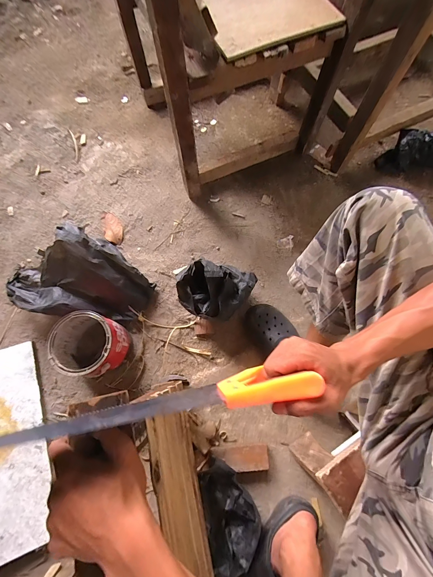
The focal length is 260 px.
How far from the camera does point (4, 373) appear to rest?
71.4 cm

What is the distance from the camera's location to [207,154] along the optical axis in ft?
3.22

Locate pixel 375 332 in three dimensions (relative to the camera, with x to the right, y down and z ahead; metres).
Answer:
(0.199, 0.054, 0.321)

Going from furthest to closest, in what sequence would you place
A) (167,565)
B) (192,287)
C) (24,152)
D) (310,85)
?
(24,152), (310,85), (192,287), (167,565)

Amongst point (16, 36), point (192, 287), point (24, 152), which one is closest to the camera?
point (192, 287)

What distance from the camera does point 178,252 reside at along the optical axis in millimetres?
867

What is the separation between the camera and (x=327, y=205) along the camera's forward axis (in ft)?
2.99

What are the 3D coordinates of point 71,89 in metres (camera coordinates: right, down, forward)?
(-0.609, -0.838, 1.079)

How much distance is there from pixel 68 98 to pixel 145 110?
13.09 inches

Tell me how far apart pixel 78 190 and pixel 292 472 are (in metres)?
1.12

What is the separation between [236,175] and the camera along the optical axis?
93.2cm

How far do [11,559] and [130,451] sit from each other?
669 millimetres

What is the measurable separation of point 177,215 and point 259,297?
1.329ft

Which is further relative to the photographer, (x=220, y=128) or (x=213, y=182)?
(x=220, y=128)

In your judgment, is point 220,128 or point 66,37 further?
point 66,37

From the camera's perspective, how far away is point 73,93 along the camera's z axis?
107.3 centimetres

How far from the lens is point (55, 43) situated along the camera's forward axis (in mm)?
1146

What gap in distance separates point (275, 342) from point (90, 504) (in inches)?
20.44

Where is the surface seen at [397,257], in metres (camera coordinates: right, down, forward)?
(0.262, -0.046, 0.371)

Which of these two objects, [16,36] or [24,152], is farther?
[16,36]

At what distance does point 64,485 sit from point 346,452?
0.48 metres

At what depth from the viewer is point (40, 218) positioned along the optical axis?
2.957 ft

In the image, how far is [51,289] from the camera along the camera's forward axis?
0.72m
